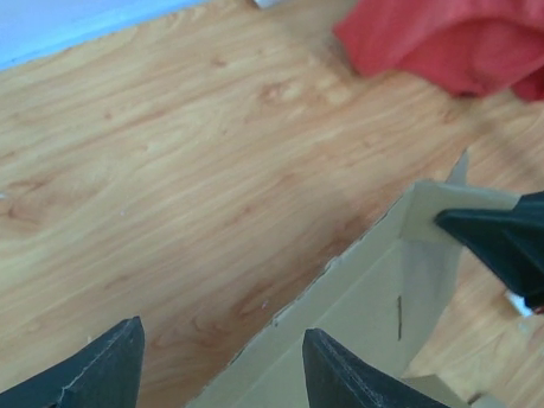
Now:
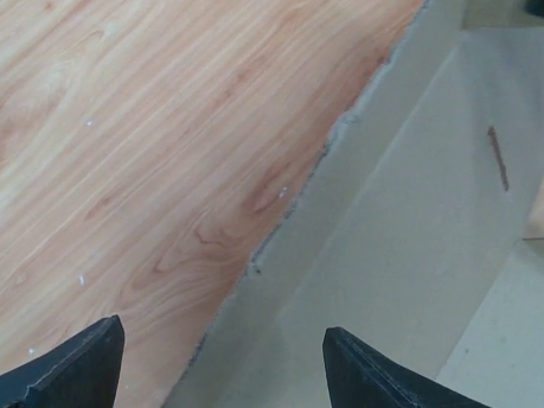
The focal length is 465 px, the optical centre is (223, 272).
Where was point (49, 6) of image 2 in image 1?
[108, 116]
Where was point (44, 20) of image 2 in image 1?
[101, 125]
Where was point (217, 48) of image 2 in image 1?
[233, 184]
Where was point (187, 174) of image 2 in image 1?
[194, 273]
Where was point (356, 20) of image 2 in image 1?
[334, 192]
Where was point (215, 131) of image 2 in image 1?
[221, 244]
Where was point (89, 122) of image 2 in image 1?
[122, 213]
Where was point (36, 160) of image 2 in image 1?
[70, 231]
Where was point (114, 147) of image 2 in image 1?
[139, 237]
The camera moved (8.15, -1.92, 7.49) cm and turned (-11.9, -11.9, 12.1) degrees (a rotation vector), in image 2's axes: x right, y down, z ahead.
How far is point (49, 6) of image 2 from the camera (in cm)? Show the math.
Same point in image 1: (108, 116)
Lens distortion: small
With the camera's turn undone = (108, 116) rotated by (11.9, 11.9, -12.1) degrees = (159, 28)
Parallax in x = 159 - 49 = 110 px
Pixels from centre = 159 - 223 = -64 px
Depth = (focal length · move right - pixels from centre · move ahead) / parallax = (465 · 8.15 - (-64) · 7.49) / 110 = (3789.75 - (-479.36)) / 110 = 4269.11 / 110 = 38.8 cm
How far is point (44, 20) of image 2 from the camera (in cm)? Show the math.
Same point in image 1: (101, 125)
Lens distortion: small
With the camera's turn undone = (101, 125) rotated by (11.9, 11.9, -12.1) degrees = (154, 40)
Parallax in x = 154 - 44 = 110 px
Pixels from centre = 154 - 223 = -69 px
Depth = (focal length · move right - pixels from centre · move ahead) / parallax = (465 · 8.15 - (-69) · 7.49) / 110 = (3789.75 - (-516.81)) / 110 = 4306.56 / 110 = 39.2 cm
